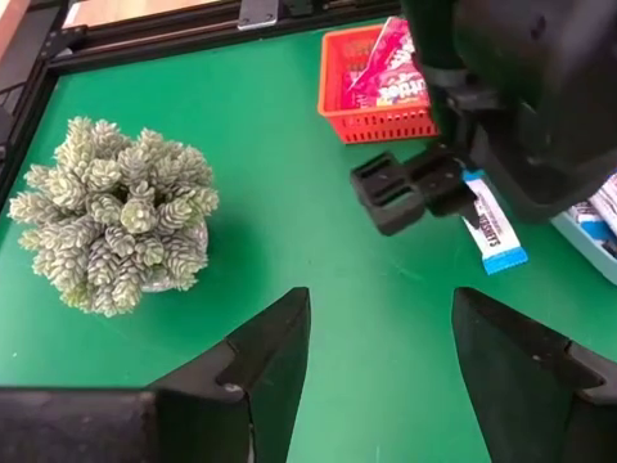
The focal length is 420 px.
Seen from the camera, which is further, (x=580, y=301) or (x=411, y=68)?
(x=411, y=68)

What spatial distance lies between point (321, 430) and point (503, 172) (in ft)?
0.71

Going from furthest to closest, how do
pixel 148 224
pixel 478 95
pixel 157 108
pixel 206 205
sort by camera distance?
pixel 157 108
pixel 206 205
pixel 148 224
pixel 478 95

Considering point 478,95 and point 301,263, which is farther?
point 301,263

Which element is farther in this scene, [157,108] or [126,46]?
[126,46]

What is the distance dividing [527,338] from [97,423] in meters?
0.07

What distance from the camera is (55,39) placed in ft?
2.00

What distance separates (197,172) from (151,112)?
231mm

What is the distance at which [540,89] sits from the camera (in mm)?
125

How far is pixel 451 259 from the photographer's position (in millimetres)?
338

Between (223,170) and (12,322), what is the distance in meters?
0.25

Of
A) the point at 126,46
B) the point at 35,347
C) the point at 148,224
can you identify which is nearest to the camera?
the point at 148,224

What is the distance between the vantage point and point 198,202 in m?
0.32

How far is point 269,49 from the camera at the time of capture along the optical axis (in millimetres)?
520

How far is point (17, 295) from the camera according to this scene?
1.402 ft

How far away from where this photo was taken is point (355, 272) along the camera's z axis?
1.157 ft

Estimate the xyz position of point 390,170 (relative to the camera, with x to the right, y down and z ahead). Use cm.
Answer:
(5.1, -3.8, 25.8)

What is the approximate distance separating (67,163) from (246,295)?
0.17m

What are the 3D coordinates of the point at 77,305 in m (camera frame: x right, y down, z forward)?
(-0.165, 0.053, 0.304)

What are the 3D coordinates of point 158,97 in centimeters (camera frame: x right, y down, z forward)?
(-18.5, -16.7, 52.6)

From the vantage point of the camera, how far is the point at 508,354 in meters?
0.07

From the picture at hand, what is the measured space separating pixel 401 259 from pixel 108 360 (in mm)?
268

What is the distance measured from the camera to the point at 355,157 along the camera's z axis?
411 millimetres
